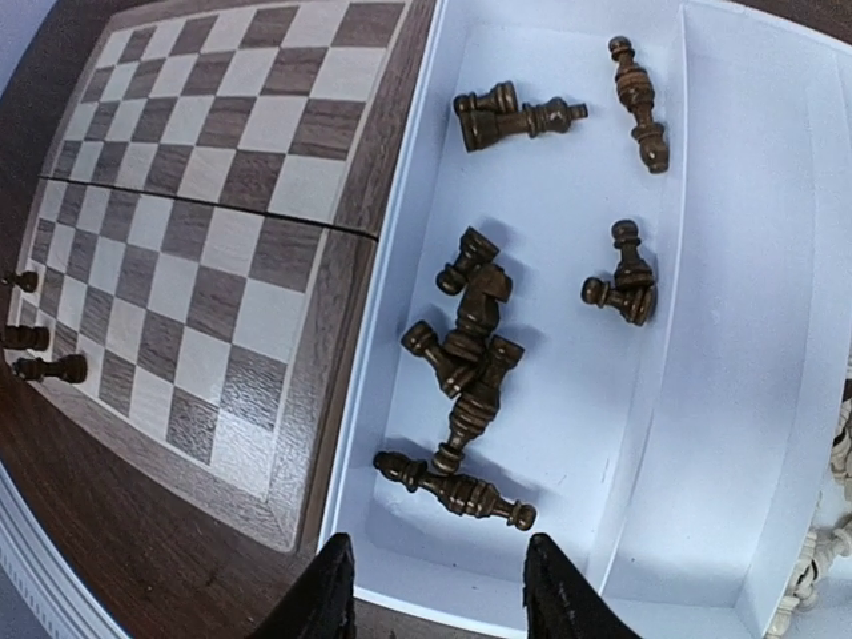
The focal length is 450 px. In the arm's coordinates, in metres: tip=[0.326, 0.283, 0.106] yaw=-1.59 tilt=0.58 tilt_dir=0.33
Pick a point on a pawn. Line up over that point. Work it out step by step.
Pawn: pixel (462, 493)
Where the gripper would land: (485, 479)
Gap right in the picture ≈ -0.008 m
Gap up in the picture ≈ -0.004 m
Picture right, in the arm's axes = (cos(yaw), sin(yaw)) = (cos(-1.59), sin(-1.59)) = (-0.019, -1.000)
Picture up, in the arm's axes = (-sin(yaw), cos(yaw)) = (1.000, -0.019)
Move = gap right × picture right + gap up × picture up = -0.008 × (-0.019, -1.000) + (-0.004) × (1.000, -0.019) = (-0.004, 0.008) m
Goal = tip + move = (0.326, 0.283) + (-0.004, 0.008) = (0.322, 0.291) m
Distance to move = √((-0.004)² + 0.008²) = 0.009 m
Lined up already (within 0.02 m)? 0.009 < 0.02, so yes
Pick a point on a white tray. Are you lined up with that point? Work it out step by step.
White tray: pixel (663, 442)
Where the gripper would land: (485, 479)
Gap right in the picture ≈ 0.073 m
Gap up in the picture ≈ 0.010 m
Picture right, in the arm's axes = (cos(yaw), sin(yaw)) = (cos(-1.59), sin(-1.59)) = (-0.019, -1.000)
Picture up, in the arm's axes = (-sin(yaw), cos(yaw)) = (1.000, -0.019)
Move = gap right × picture right + gap up × picture up = 0.073 × (-0.019, -1.000) + 0.010 × (1.000, -0.019) = (0.009, -0.073) m
Goal = tip + move = (0.326, 0.283) + (0.009, -0.073) = (0.335, 0.210) m
Distance to move = √(0.009² + (-0.073)²) = 0.074 m
Lined up (within 0.02 m)? 0.074 ≥ 0.02, so no
